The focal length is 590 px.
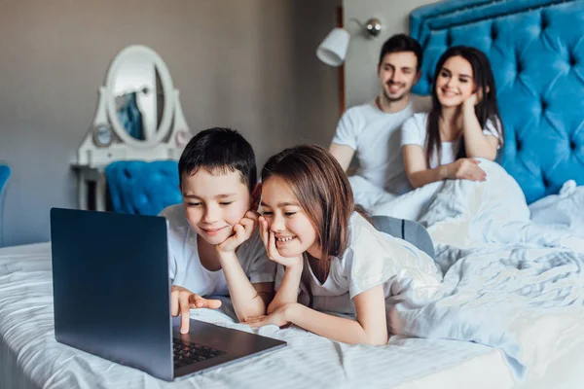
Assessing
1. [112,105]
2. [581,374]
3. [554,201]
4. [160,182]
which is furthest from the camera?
[112,105]

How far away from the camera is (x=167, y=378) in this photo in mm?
816

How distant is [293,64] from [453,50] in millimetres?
2346

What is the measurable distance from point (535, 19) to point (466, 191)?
827 mm

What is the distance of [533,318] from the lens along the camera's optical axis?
1.04 meters

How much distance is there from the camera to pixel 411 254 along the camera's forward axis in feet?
4.55

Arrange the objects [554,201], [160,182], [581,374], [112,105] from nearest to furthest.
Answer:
[581,374], [554,201], [160,182], [112,105]

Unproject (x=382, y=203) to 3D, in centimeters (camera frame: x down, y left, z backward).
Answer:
(3, -31, -203)

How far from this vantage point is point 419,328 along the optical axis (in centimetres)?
106

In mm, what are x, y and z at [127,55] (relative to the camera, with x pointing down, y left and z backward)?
(-845, 999, -3615)

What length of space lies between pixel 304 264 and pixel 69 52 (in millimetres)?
2729

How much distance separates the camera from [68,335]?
999 mm

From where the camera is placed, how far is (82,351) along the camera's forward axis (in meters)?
0.97

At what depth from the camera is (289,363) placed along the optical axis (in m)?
0.89

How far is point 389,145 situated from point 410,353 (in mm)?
1503

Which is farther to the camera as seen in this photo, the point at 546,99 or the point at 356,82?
the point at 356,82

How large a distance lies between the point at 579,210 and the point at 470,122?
0.46m

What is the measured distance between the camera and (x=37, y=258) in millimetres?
1778

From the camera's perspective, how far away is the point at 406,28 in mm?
2742

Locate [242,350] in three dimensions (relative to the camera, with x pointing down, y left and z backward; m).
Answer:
(0.25, 0.08, -0.94)

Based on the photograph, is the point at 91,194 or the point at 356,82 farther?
the point at 91,194

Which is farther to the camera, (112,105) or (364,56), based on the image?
(112,105)

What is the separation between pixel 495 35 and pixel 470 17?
0.46 ft
